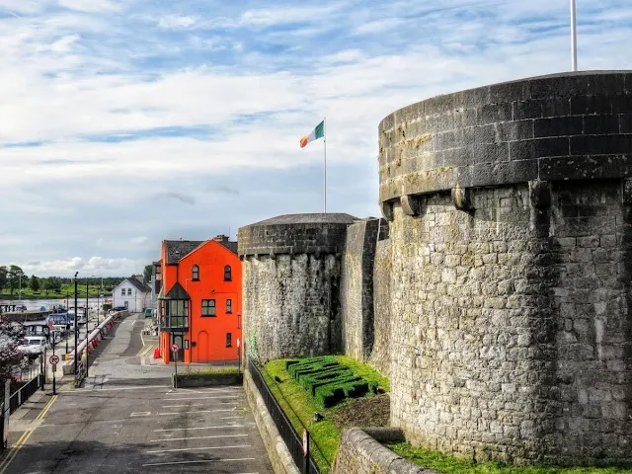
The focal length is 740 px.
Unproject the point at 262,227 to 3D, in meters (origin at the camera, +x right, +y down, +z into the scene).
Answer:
(-2.27, -0.40, 31.17)

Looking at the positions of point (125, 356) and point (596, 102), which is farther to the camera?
point (125, 356)

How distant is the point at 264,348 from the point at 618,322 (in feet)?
76.6

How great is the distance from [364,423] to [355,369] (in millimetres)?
9901

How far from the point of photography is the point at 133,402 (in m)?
29.6

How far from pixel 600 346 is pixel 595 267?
0.96 m

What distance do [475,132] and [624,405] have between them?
383 centimetres

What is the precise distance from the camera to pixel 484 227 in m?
9.73

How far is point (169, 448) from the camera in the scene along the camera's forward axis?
21.1m

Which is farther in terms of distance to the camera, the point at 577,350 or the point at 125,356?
the point at 125,356

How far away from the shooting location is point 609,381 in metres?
8.92

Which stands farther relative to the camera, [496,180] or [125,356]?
[125,356]

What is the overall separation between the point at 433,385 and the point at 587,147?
3.82 m

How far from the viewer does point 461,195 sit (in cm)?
979

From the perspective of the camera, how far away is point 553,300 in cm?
919

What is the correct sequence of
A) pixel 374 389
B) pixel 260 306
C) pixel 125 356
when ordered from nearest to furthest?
1. pixel 374 389
2. pixel 260 306
3. pixel 125 356

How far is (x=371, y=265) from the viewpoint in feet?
87.5

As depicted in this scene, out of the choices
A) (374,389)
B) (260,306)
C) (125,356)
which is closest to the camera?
(374,389)

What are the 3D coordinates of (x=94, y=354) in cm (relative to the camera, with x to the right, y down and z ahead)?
(-1539, 813, 5138)

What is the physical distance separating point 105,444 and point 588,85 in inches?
705

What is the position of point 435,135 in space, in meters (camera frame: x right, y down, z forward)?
(1.65, -1.39, 10.19)

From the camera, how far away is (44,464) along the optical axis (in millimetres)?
19703

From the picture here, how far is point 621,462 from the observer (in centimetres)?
888
